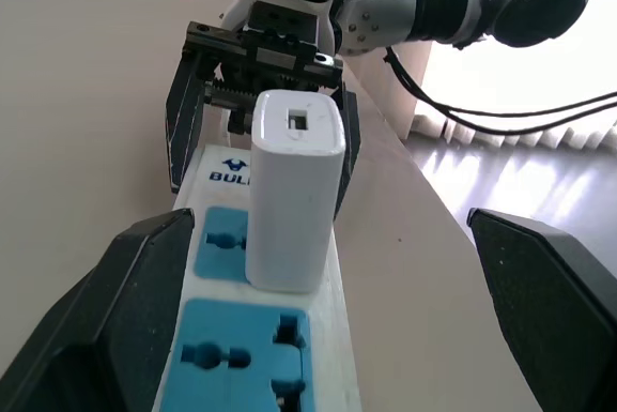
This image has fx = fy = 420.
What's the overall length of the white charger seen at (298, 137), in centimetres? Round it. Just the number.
6

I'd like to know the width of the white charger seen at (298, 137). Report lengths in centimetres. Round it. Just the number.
2

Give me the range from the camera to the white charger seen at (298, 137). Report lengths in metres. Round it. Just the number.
0.11

